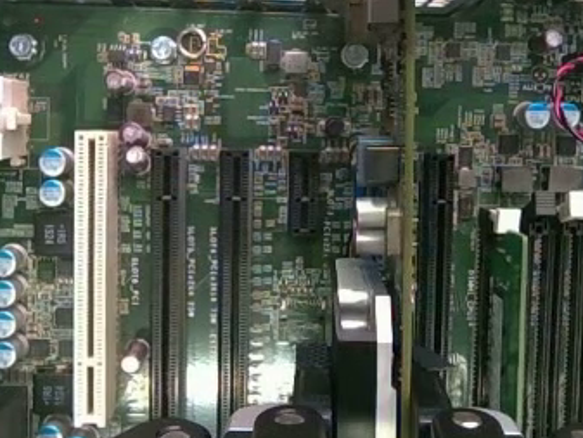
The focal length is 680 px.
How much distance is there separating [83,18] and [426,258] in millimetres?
128

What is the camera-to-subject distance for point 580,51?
204 mm

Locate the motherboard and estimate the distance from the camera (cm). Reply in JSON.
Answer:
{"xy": [249, 77], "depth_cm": 20.7}

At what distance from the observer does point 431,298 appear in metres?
0.214

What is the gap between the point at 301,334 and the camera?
8.57 inches

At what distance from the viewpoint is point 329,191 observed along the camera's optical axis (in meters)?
0.212

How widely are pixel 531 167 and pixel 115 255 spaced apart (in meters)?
0.131

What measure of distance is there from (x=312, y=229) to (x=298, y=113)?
0.036m

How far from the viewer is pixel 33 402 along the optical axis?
21.6 cm

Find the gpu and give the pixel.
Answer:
[365,371]

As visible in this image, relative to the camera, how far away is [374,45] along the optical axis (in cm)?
20.5

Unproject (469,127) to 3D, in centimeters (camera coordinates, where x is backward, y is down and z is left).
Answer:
(-21.0, -2.9, -5.6)

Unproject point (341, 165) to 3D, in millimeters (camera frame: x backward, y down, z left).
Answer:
(-211, -17, -16)

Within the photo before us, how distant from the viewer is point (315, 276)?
21.5 cm

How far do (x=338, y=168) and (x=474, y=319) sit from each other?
0.065 m

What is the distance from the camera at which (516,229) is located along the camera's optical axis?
0.635 feet
